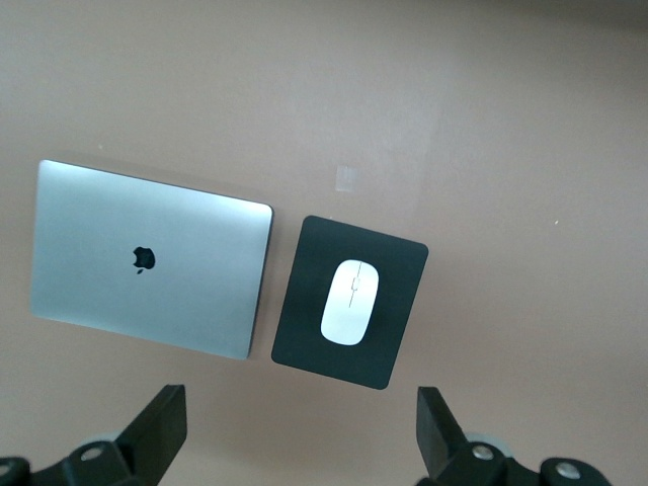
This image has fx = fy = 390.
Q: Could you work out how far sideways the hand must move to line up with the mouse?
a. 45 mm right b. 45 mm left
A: a. 45 mm right
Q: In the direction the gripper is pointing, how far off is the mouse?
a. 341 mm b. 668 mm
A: a. 341 mm
